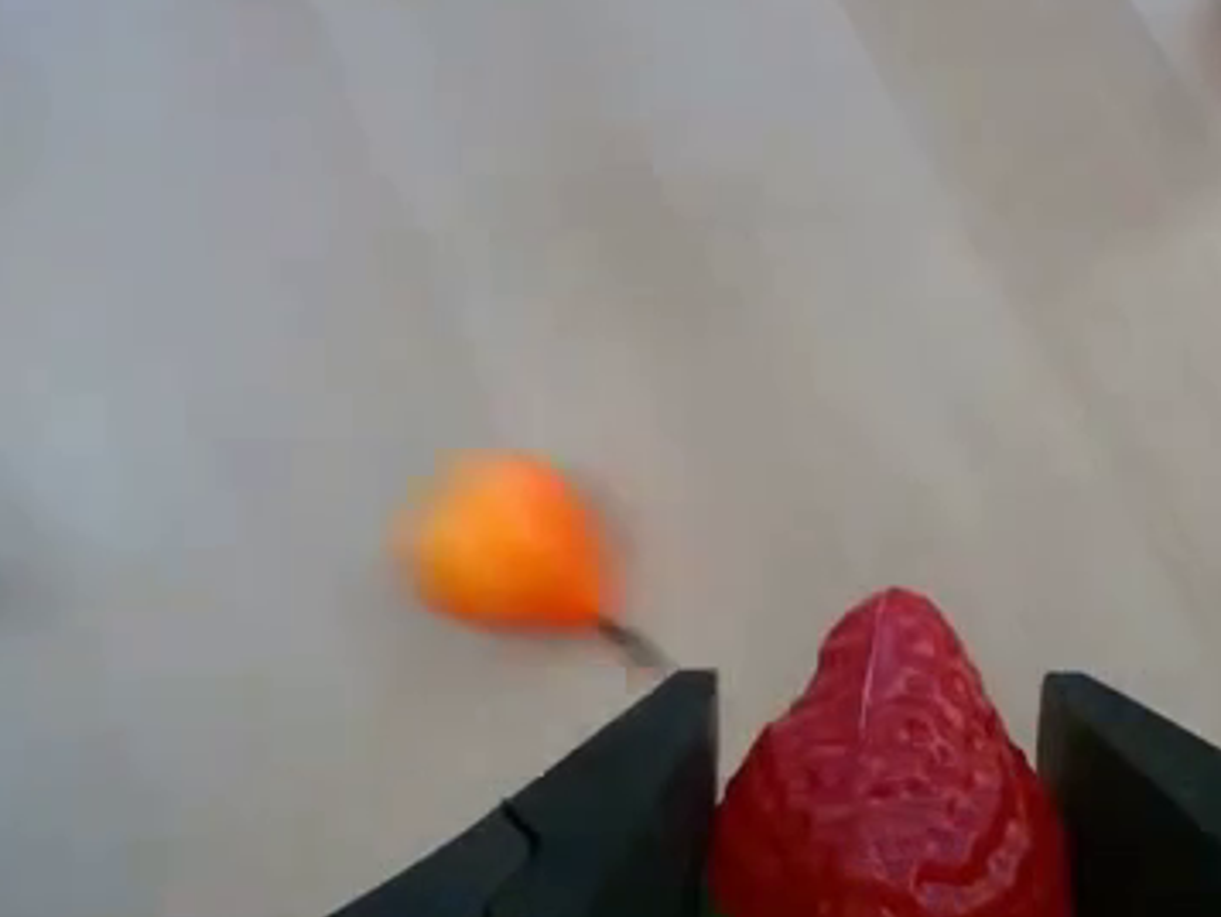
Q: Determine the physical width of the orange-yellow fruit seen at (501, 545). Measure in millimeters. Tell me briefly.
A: It's about 34 mm across.
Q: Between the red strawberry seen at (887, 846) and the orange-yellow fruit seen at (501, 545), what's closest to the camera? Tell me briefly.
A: the red strawberry
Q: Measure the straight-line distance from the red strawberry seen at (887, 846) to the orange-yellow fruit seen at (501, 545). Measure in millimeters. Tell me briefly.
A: About 108 mm.
